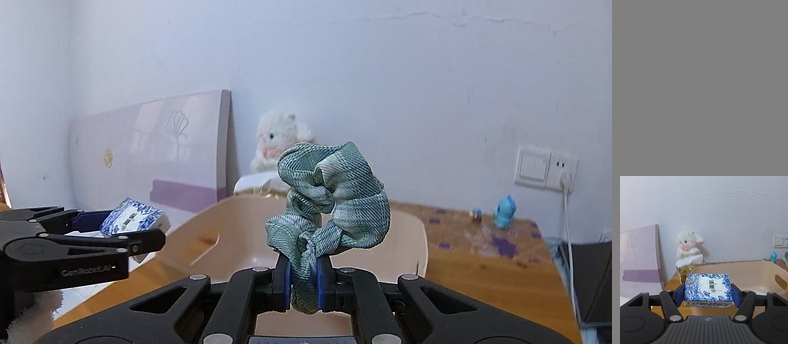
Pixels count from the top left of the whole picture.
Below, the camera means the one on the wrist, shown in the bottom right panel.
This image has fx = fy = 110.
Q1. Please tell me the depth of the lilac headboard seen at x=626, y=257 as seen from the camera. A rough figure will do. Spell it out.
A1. Twenty-seven inches.

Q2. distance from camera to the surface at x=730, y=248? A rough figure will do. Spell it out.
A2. Twenty-eight inches.

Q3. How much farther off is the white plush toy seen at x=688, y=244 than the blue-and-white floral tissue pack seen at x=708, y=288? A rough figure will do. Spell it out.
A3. Eighteen inches.

